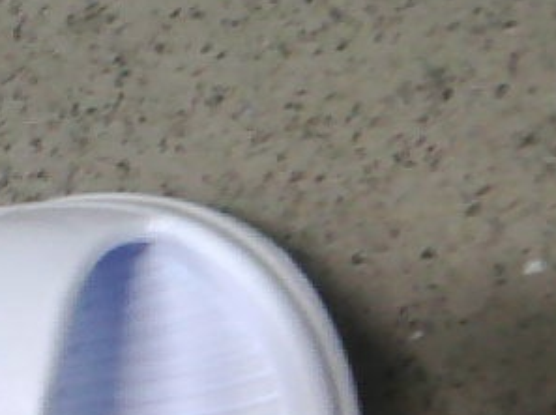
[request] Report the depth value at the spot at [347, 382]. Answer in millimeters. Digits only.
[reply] 145
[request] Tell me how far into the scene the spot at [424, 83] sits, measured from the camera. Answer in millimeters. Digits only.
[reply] 191
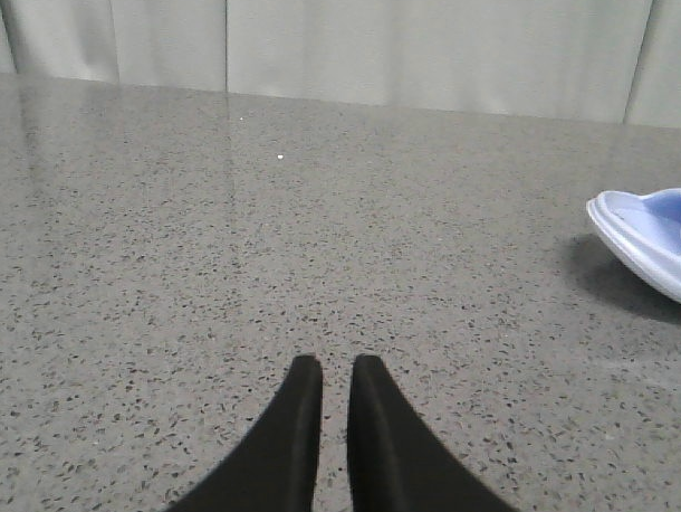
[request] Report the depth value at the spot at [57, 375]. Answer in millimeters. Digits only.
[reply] 215
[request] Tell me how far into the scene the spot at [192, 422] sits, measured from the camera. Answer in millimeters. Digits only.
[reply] 198
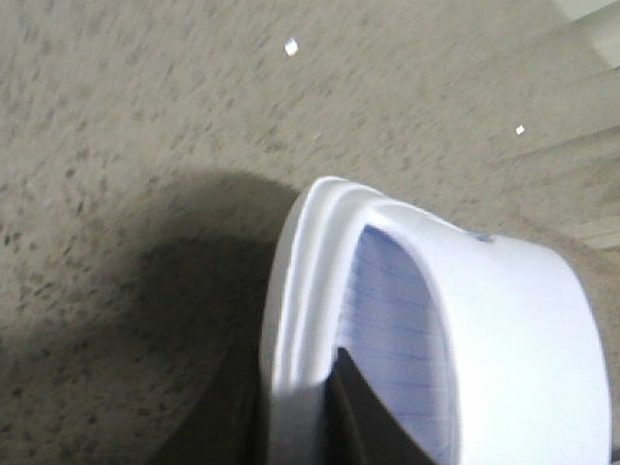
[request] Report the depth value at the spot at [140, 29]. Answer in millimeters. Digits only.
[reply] 174
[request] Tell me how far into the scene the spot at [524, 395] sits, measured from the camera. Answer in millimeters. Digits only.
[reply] 152
